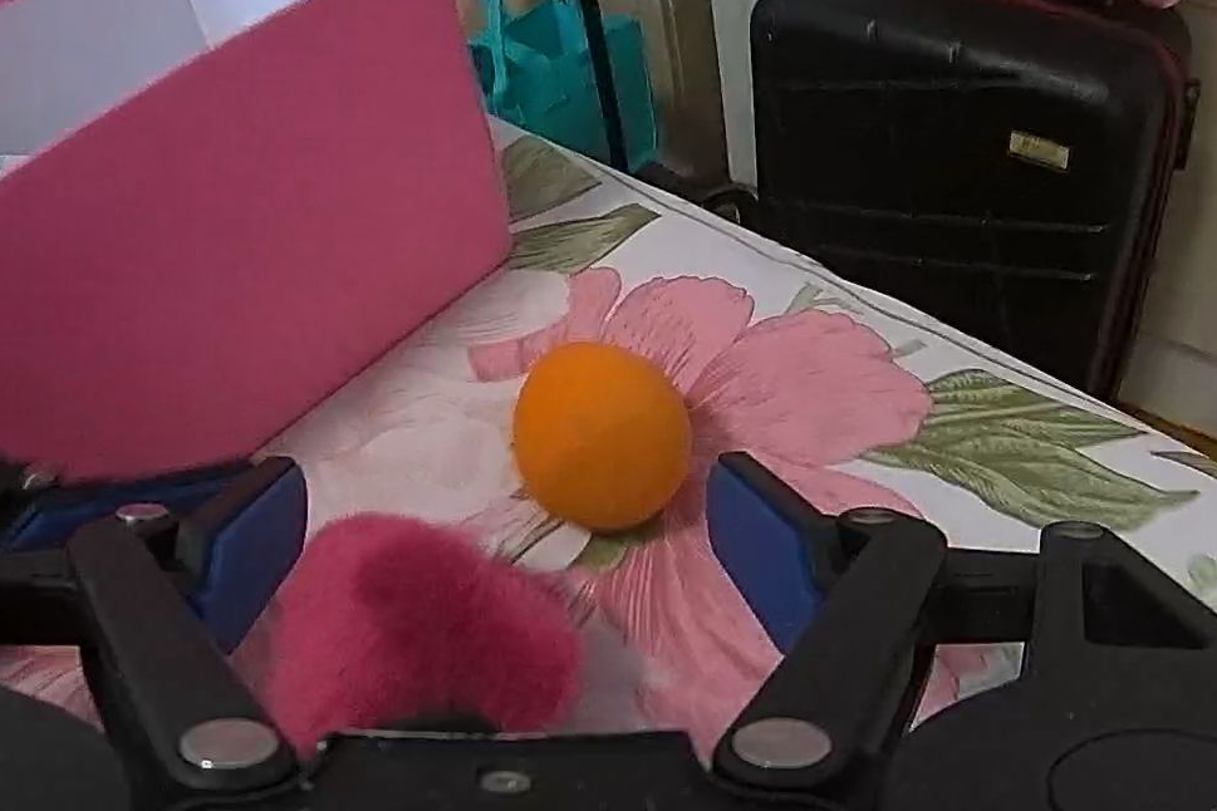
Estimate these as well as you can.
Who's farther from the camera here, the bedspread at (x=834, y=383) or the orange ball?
The bedspread is further away.

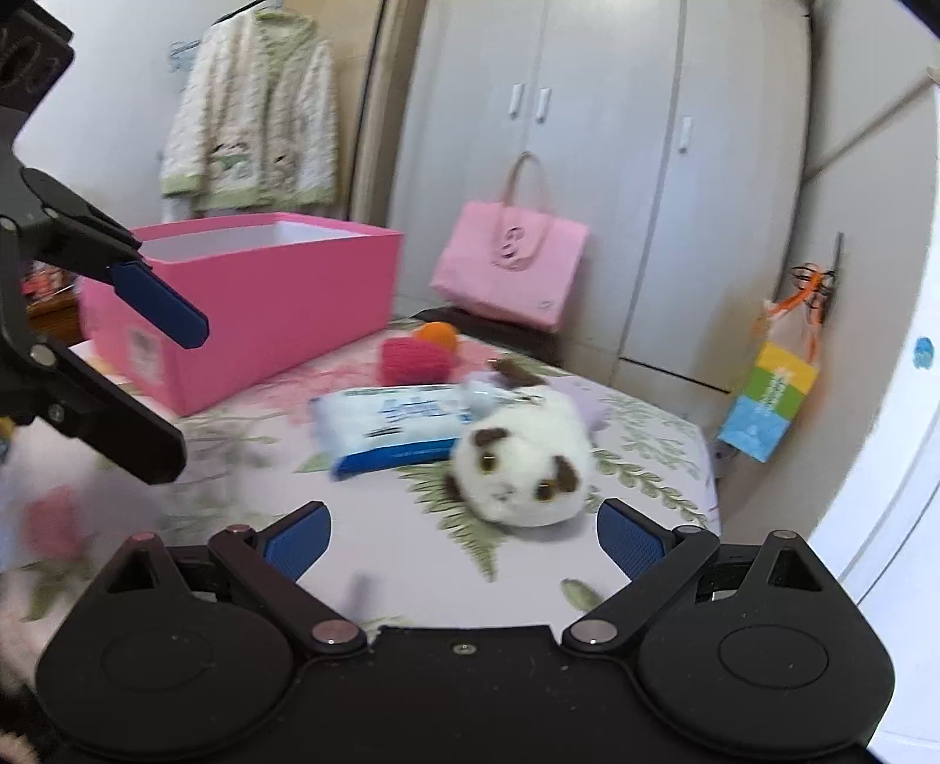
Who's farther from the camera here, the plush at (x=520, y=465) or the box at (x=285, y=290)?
The box is further away.

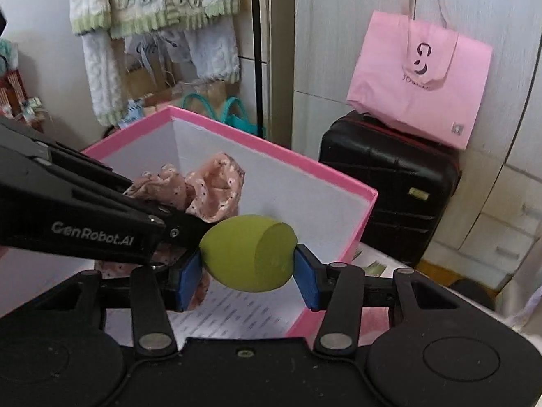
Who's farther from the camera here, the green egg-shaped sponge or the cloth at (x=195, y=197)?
The cloth is further away.

